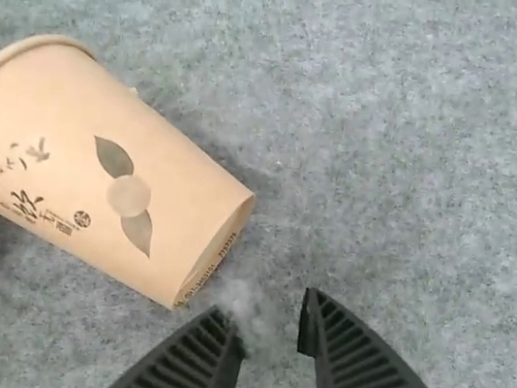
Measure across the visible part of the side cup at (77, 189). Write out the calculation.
True span ~ 5.9 cm
Opposite edges: (38, 236), (148, 106)
Span in pixels = sqrt((148 - 38)**2 + (236 - 106)**2) = 170 px
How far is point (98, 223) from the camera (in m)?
0.14
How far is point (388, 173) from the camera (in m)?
0.22
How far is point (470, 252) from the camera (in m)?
0.21
